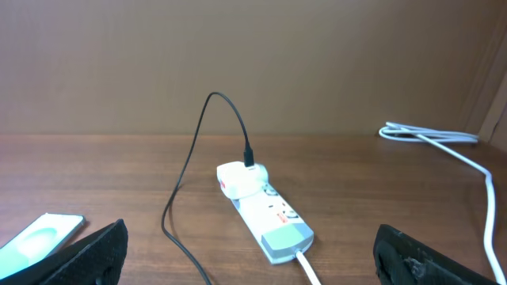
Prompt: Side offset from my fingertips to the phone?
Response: left by 271 mm

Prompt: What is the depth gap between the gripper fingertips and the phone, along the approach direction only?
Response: approximately 184 mm

